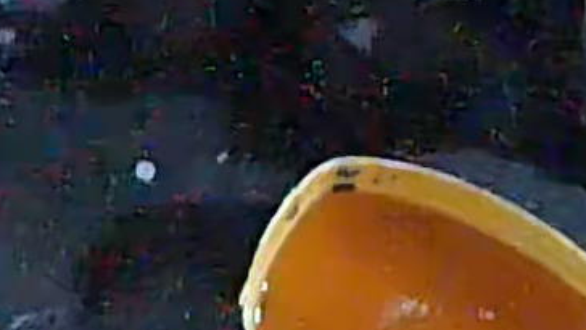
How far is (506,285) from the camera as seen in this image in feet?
1.836

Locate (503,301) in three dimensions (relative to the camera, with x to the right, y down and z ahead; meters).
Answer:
(0.112, 0.073, 0.559)

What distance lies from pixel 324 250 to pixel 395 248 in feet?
0.126

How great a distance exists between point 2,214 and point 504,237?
0.265m

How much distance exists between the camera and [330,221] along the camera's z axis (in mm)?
557

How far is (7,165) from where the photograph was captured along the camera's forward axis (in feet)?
1.858

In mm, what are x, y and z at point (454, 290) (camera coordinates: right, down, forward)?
(86, 67, 560)

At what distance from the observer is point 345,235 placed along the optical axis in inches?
21.92

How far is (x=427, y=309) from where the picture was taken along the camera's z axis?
558 millimetres

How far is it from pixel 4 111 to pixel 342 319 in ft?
0.691

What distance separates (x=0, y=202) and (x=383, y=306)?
0.686ft

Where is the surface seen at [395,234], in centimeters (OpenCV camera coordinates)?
(5.4, 3.7, 56.0)

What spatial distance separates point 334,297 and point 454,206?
0.263 ft

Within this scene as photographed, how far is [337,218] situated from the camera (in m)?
0.557

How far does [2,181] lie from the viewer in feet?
1.849

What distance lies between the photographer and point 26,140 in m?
0.571

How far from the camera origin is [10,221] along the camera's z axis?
563 millimetres
